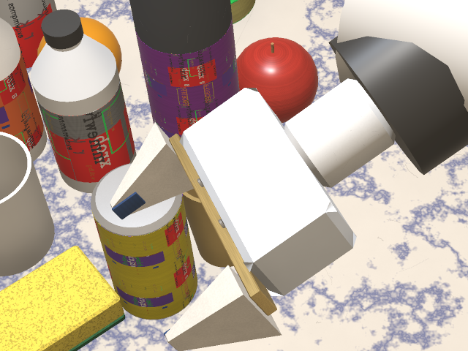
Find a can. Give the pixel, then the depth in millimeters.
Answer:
(146, 251), 793 millimeters

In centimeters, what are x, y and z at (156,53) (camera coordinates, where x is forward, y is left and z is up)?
(84.6, 5.9, 9.3)

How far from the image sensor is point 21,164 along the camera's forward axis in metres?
0.90

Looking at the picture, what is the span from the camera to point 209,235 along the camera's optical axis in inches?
33.65

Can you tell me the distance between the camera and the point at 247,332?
53.2 centimetres

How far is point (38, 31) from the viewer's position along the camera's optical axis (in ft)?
3.34

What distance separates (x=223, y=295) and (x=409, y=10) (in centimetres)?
15.9

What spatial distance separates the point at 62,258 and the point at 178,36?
200 millimetres

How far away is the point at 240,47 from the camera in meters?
1.05

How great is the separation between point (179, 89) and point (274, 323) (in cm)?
36.5

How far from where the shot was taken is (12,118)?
3.050ft

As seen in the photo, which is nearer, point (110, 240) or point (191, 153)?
point (191, 153)

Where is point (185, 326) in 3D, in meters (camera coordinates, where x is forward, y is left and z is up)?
(0.529, 0.023, -0.072)

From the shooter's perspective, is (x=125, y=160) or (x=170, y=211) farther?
(x=125, y=160)

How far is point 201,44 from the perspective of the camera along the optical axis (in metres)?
0.83

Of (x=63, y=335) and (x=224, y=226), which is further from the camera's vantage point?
(x=63, y=335)

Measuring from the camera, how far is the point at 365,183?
0.94m

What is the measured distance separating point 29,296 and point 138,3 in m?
0.24
